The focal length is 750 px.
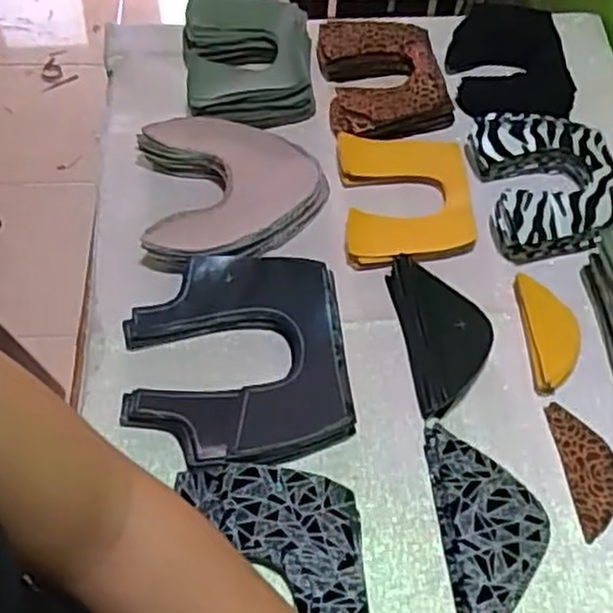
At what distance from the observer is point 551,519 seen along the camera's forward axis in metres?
0.605

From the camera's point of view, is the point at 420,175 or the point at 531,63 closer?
the point at 420,175

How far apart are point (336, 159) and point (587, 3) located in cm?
42.8

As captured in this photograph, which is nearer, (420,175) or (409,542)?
(409,542)

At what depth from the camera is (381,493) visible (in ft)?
2.016

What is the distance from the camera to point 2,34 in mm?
2161

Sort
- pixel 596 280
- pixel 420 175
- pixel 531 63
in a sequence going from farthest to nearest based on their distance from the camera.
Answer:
pixel 531 63
pixel 420 175
pixel 596 280

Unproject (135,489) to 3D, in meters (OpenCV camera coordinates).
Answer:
(-0.084, 0.089, 0.376)

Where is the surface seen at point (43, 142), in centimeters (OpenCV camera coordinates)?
(-64.5, -40.2, 180.2)

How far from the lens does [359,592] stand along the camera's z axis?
1.782 ft

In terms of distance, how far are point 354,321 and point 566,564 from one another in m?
0.261

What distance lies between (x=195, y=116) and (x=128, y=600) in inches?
20.75

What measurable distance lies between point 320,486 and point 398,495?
7.1cm

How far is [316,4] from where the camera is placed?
99.3 cm

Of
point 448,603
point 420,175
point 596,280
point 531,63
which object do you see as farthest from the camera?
point 531,63

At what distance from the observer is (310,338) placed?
2.135 ft

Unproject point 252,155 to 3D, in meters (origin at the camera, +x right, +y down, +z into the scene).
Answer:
(-0.055, -0.153, 0.747)

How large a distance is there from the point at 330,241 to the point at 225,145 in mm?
145

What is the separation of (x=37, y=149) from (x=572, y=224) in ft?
4.782

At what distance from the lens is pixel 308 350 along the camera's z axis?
646mm

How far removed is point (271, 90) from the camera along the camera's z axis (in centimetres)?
77.7

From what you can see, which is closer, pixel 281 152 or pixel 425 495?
pixel 425 495

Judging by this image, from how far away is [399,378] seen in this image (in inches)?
26.15
